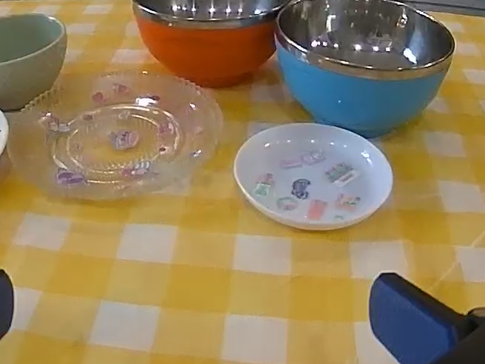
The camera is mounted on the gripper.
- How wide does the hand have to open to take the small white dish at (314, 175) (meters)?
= 0.100
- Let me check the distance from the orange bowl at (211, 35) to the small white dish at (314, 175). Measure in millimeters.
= 123
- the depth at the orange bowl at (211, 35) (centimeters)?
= 38.8
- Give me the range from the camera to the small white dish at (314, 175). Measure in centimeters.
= 34.5
